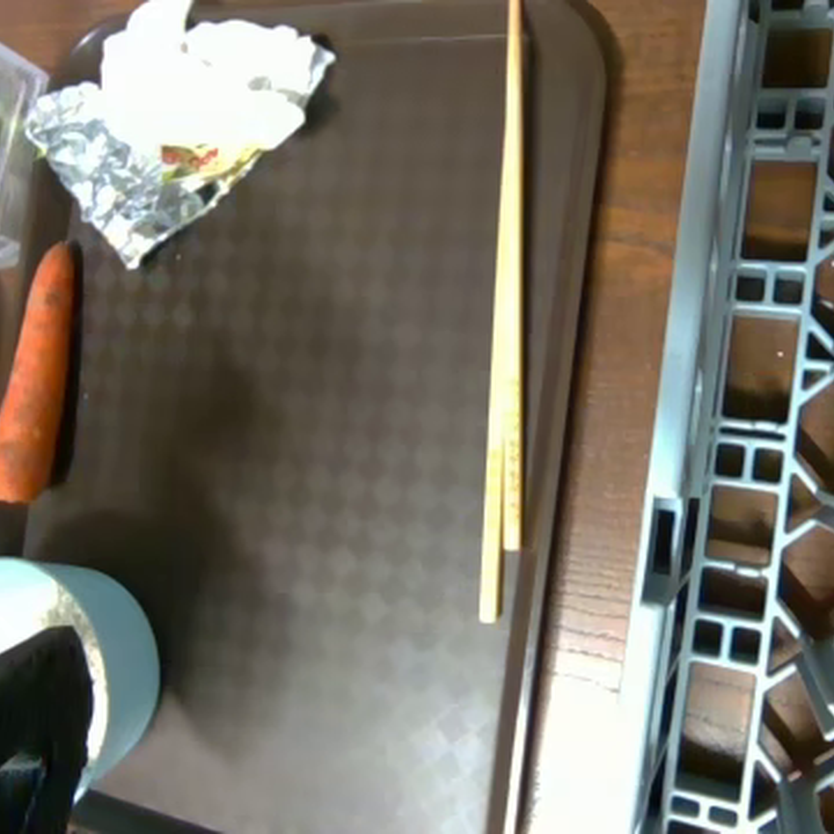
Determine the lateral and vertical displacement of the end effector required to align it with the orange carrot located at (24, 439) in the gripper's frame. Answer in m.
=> 0.233 m to the left / 0.095 m down.
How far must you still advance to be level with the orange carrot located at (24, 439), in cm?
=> 25.9 cm.
